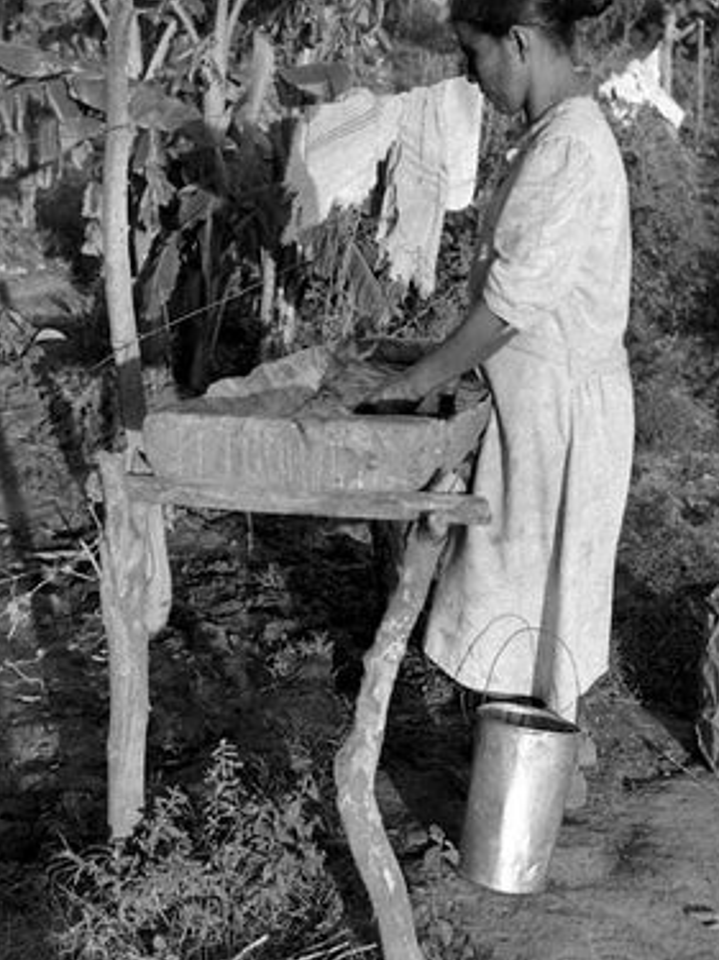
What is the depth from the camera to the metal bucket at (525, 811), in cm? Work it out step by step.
Opposite edges: (531, 703), (506, 895)
Actual size parallel to the image plane ≈ 40.3 cm
Apparent size = sqrt((531 - 506)^2 + (895 - 703)^2) = 194 px
Focal length ≈ 1560 px
Distance = focal length * actual size / apparent size = 1560 * 40.3 / 194 = 324.1 cm
